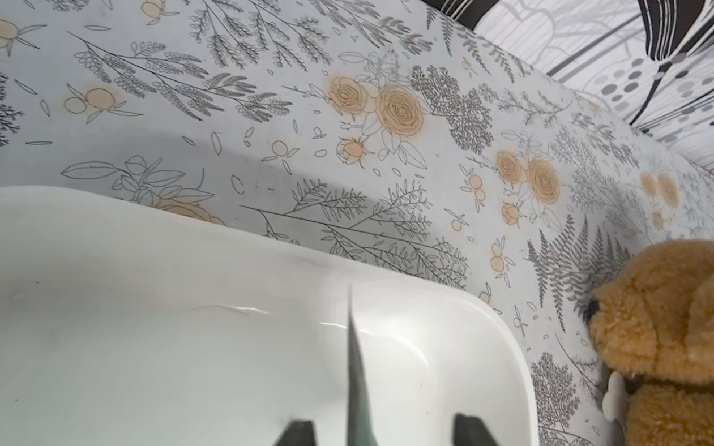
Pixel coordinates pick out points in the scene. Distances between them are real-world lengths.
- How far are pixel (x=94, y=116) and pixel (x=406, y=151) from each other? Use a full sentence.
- The direct distance between pixel (x=94, y=116) and pixel (x=406, y=151) works out to 18.2 centimeters.
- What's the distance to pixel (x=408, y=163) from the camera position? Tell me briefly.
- Looking through the camera, pixel (x=408, y=163) is about 27.1 centimeters away.
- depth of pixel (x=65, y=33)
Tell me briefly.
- Measured from the camera, pixel (x=65, y=33) is 19.8 centimeters away.
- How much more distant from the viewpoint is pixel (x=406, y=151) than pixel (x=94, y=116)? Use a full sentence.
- The distance from the camera to pixel (x=406, y=151) exceeds that to pixel (x=94, y=116) by 7.9 centimeters.
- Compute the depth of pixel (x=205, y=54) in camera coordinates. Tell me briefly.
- The distance between the lens and pixel (x=205, y=54) is 22.7 centimeters.
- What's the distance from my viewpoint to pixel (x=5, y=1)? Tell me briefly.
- The distance from the camera to pixel (x=5, y=1) is 19.0 centimeters.
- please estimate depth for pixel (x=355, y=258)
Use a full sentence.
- From where the picture was taken, pixel (x=355, y=258) is about 23.3 centimeters away.
